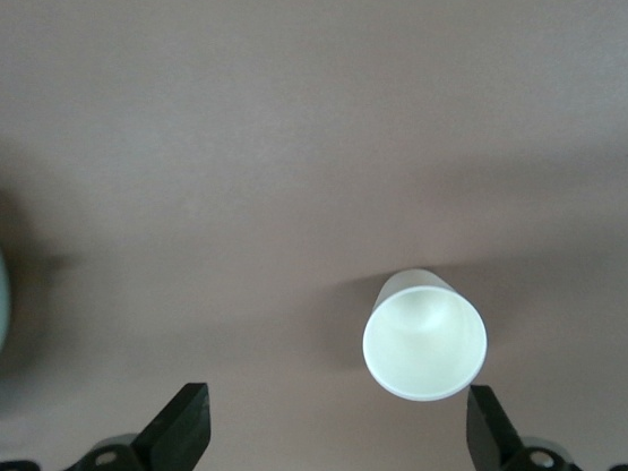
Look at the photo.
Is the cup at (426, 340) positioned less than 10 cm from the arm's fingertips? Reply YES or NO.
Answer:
NO
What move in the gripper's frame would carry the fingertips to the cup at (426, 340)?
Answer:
right by 5.7 cm, down by 3.0 cm and forward by 17.8 cm
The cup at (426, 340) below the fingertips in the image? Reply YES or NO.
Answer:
NO
